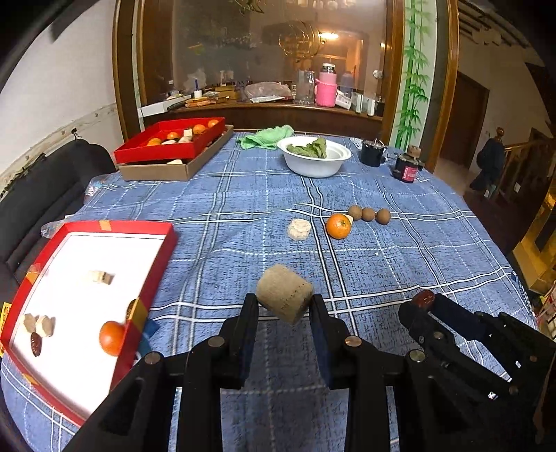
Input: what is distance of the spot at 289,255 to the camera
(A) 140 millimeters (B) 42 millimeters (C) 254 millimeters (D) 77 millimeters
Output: (C)
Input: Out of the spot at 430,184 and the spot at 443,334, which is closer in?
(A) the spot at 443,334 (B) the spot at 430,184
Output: (A)
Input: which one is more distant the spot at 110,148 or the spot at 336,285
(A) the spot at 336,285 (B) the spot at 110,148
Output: (B)
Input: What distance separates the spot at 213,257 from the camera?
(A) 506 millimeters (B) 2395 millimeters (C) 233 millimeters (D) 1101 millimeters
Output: (C)
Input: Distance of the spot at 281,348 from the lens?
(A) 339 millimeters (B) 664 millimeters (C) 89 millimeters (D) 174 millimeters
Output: (D)
